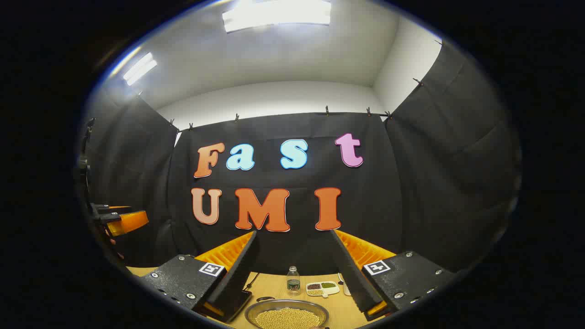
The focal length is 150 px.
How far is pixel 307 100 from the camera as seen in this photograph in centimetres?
207.2

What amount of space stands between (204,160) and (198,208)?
0.398 metres

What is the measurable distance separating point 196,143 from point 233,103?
56.65 inches

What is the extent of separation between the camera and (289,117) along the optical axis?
111.7 centimetres

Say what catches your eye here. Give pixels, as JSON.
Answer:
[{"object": "metal pot", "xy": [286, 315]}, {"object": "water bottle", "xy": [293, 280]}]

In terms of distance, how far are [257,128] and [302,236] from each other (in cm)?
90.9

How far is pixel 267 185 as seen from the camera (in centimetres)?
93.8

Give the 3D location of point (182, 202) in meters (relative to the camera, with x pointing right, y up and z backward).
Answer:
(-0.855, -0.303, -0.860)

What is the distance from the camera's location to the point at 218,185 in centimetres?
90.5

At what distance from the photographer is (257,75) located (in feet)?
6.814

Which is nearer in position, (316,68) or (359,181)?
(359,181)

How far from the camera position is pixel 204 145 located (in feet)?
3.144

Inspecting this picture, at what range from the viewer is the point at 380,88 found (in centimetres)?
189.4

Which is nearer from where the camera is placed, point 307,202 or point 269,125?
point 307,202

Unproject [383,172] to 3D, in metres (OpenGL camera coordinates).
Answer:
(0.663, -0.041, -0.933)

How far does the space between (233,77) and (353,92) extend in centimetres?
219.4

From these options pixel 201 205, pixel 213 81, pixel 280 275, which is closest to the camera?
pixel 280 275

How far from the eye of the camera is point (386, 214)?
807 mm
